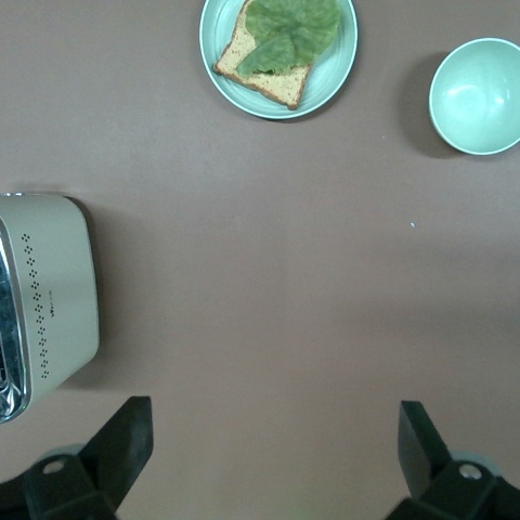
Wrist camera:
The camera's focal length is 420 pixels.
1. Check the distance from my fingertips to the toaster located at (25, 324).
about 41.1 cm
